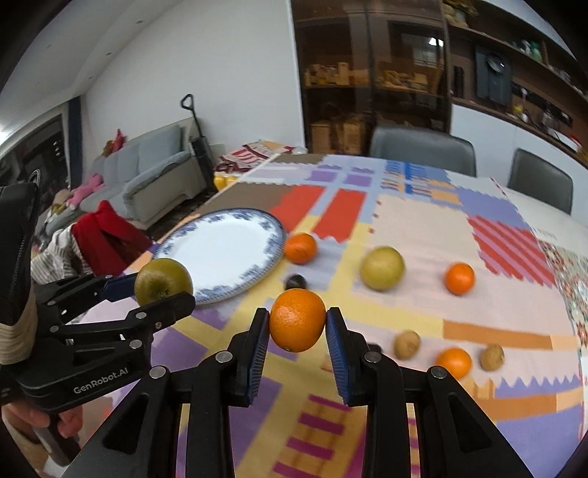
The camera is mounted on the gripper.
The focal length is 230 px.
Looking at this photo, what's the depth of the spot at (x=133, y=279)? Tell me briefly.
15.6 cm, roughly.
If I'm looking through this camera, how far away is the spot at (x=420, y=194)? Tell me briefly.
The spot at (x=420, y=194) sits about 42.2 cm away.
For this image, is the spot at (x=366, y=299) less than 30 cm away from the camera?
Yes.
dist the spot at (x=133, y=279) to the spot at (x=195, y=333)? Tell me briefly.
Approximately 9.6 cm.
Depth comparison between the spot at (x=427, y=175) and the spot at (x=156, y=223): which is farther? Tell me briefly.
The spot at (x=156, y=223).
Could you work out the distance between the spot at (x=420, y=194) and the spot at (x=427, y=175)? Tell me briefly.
~14.3 cm
